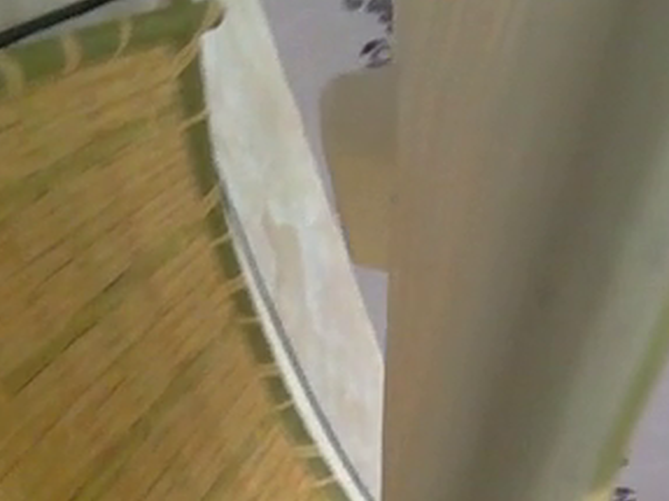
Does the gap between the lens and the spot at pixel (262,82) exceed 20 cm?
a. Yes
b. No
a. Yes
